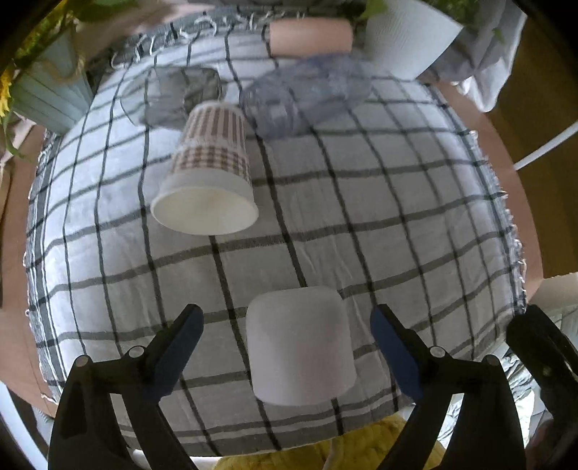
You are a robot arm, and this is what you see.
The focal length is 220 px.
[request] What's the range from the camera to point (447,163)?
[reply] 8.6in
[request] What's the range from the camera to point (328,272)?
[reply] 7.0in
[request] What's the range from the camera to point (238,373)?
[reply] 6.1in
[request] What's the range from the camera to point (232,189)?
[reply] 4.8in
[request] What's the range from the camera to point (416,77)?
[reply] 10.0in
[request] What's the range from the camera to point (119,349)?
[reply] 5.8in
